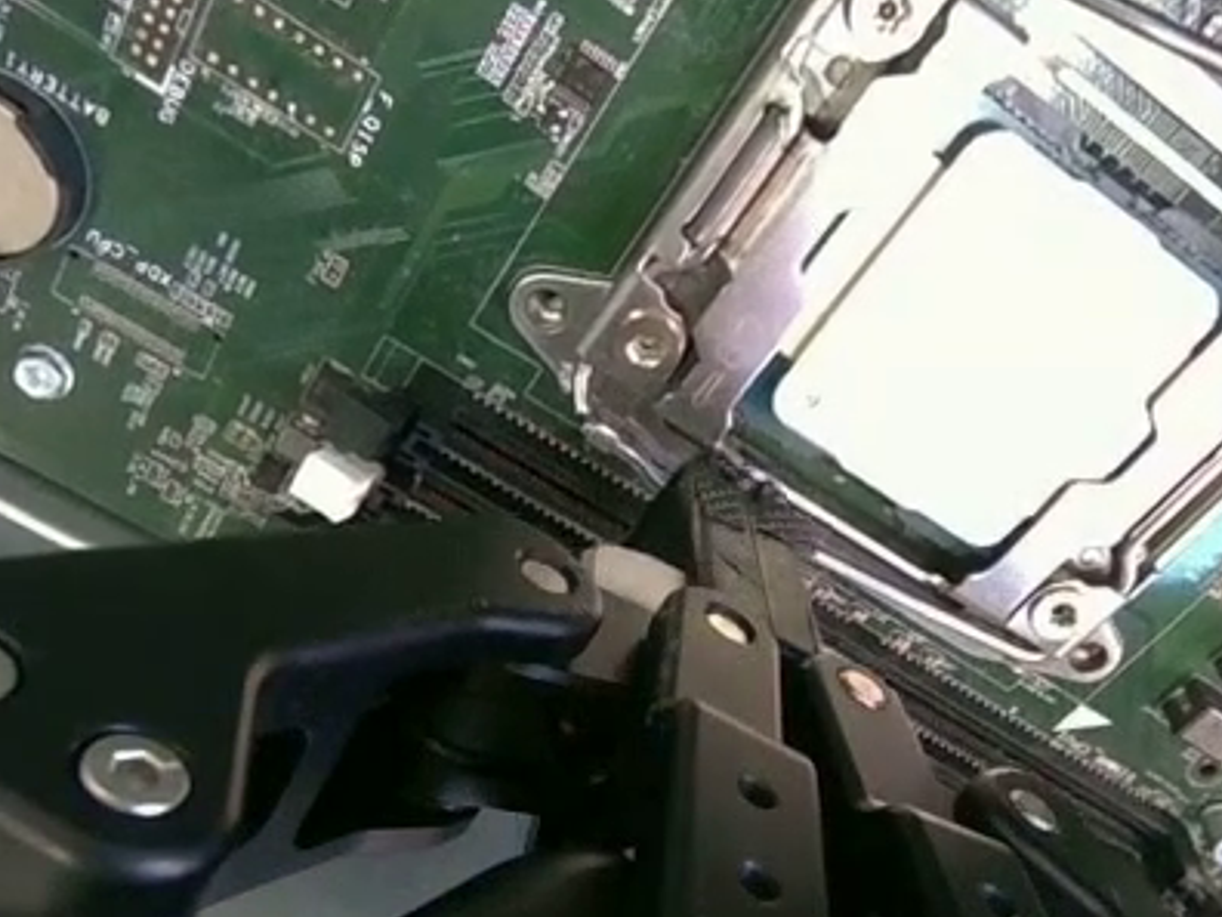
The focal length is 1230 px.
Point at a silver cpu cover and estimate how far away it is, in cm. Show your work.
Pixel: (1053, 359)
Edges: (827, 564), (1159, 51)
Size in the image = sqrt((1159 - 827)^2 + (564 - 51)^2) = 611 px
True size ≈ 7.4 cm
Depth = focal length * true size / size in the image = 1230 * 7.4 / 611 = 14.9 cm
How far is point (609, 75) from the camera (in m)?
0.140
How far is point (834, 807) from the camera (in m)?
0.107
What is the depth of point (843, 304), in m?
0.146
